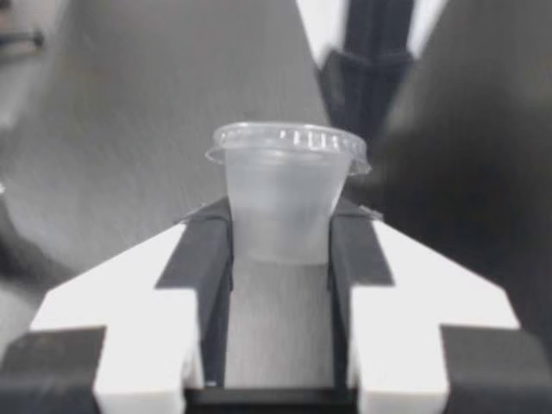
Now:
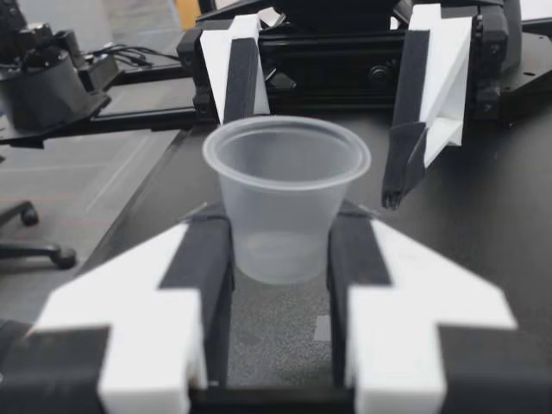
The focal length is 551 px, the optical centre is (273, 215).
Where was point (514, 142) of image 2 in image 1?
out of view
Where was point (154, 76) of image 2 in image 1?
out of view
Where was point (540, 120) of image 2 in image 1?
out of view
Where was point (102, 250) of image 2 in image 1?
[63, 35]
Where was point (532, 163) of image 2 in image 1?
out of view
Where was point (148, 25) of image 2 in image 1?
out of view
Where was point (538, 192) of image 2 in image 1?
out of view
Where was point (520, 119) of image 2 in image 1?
out of view
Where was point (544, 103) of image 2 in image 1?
out of view
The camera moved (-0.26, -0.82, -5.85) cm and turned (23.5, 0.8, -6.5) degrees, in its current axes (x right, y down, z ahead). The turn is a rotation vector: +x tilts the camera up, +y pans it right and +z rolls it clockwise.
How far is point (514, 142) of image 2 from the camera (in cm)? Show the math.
Match in image 1: out of view, so can't triangulate
Depth ≈ 48.3 cm
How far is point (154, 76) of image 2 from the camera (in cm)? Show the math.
Match in image 1: out of view, so can't triangulate
Depth ≈ 80.3 cm
